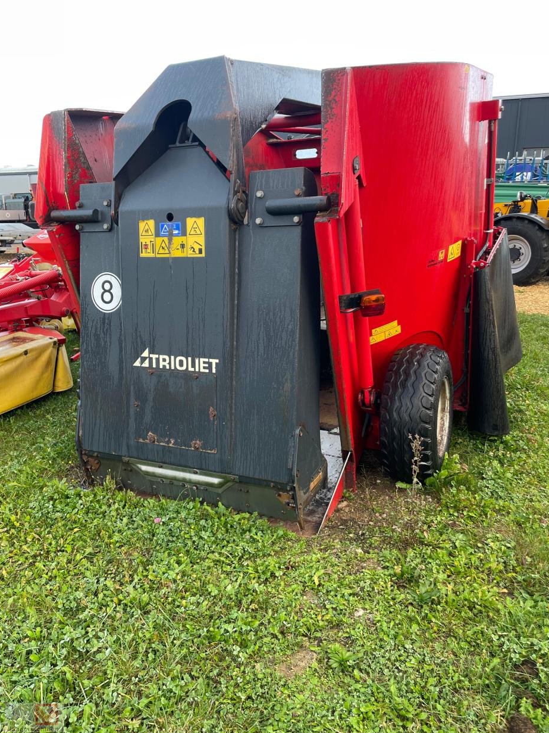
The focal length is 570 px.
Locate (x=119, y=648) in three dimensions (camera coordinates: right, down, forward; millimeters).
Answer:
(-560, 1017, 2061)

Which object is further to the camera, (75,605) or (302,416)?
(302,416)

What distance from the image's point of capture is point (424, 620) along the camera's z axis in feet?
7.29

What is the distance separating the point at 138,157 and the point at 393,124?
131cm

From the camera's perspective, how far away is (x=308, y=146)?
3279 mm

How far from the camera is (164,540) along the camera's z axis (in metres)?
2.64

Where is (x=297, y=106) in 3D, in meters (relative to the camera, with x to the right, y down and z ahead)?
(0.13, -1.50, 3.31)

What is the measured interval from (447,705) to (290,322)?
1584 mm

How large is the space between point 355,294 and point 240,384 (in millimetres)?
692

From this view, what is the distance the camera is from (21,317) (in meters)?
5.08

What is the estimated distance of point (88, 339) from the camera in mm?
3073

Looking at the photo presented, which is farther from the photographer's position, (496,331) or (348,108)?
(496,331)

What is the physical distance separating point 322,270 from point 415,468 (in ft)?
3.96

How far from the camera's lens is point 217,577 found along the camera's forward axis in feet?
7.92

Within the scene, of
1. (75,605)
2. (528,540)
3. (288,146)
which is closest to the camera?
(75,605)

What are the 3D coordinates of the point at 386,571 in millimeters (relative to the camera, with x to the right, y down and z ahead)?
(491, 893, 2496)

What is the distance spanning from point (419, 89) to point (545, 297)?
7.64 metres

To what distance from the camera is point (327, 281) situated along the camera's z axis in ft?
8.39

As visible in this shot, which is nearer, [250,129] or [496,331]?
[250,129]

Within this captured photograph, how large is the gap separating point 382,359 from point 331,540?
1077 mm

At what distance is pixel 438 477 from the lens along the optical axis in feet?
10.3

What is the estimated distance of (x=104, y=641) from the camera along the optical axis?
6.84 ft

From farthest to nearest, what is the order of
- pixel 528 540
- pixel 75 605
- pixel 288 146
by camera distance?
pixel 288 146, pixel 528 540, pixel 75 605
